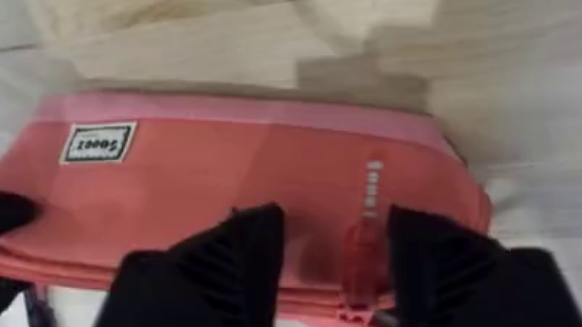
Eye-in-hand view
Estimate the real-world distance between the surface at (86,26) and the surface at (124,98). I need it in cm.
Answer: Somewhere around 4.0cm.
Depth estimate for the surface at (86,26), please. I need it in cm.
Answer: Somewhere near 27.1cm.
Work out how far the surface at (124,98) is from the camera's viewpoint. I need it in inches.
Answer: About 10.5in from the camera.
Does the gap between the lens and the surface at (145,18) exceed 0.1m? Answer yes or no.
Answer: Yes
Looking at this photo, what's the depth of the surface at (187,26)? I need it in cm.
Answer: About 25.6cm from the camera.
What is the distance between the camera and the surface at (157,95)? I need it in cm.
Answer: About 26.6cm.
